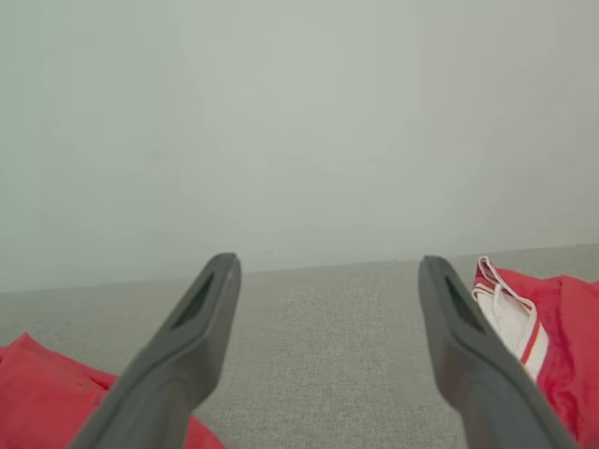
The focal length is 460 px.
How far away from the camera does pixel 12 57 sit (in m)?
0.619

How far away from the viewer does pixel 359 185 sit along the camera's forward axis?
67.0 centimetres

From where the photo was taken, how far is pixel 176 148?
26.05 inches

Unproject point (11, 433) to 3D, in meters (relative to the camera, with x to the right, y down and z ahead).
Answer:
(-0.140, 0.102, 0.235)

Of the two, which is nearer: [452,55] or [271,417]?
[271,417]

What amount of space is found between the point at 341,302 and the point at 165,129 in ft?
1.310

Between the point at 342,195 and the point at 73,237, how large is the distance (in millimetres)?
419

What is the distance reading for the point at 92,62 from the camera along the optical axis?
0.617m

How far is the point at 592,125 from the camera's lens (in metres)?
0.604

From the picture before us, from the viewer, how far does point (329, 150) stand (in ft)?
2.131

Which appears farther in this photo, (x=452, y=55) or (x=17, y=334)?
(x=452, y=55)

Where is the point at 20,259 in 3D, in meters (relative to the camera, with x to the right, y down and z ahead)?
(-0.440, 0.055, 0.757)

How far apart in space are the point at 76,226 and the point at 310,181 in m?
0.364

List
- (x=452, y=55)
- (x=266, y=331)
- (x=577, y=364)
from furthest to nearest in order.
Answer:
(x=452, y=55) > (x=266, y=331) > (x=577, y=364)

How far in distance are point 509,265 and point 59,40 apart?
61.1 centimetres

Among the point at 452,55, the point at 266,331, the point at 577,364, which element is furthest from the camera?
the point at 452,55

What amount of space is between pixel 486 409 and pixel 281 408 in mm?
236

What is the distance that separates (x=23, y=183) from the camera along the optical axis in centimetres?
70.0

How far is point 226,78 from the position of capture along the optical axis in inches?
24.19

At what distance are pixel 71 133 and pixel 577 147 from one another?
720 millimetres

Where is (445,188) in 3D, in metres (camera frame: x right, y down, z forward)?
(0.217, -0.053, 0.663)

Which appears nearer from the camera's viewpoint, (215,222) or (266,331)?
(266,331)

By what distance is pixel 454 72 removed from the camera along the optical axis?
1.929ft
